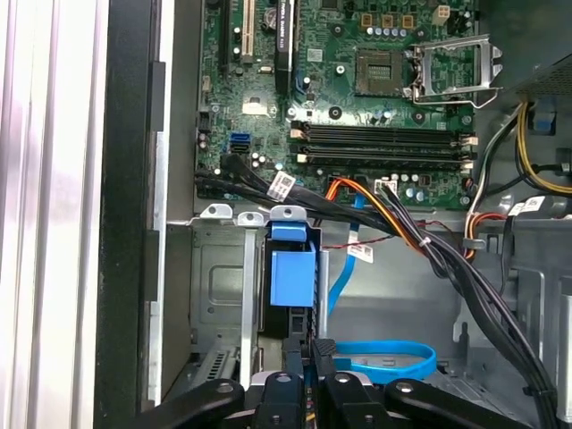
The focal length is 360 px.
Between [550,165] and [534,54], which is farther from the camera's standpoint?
[550,165]

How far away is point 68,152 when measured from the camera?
33.0cm

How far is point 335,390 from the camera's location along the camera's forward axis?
0.107m

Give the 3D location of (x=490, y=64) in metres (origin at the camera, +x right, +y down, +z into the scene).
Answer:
(0.171, -0.127, 0.290)

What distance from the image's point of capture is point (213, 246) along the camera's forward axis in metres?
0.325

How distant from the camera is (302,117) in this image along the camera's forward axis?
0.313 metres

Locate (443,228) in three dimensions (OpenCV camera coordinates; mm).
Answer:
(145, 9, 320)

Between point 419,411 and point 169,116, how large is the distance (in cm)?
14.9

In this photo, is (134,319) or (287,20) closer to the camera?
(134,319)

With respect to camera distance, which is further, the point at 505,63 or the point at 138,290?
the point at 505,63

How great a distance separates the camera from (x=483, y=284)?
236 mm

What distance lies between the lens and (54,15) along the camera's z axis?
332 millimetres

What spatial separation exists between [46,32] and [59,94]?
60 mm

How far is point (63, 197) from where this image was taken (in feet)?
1.081

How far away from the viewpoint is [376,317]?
1.081ft

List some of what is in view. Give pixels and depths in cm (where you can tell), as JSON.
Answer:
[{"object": "flat blue cable", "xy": [386, 347]}, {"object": "metal drive cage", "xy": [219, 296], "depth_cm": 32.4}]

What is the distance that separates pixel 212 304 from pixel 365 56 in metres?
0.261

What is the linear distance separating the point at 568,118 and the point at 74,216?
470mm
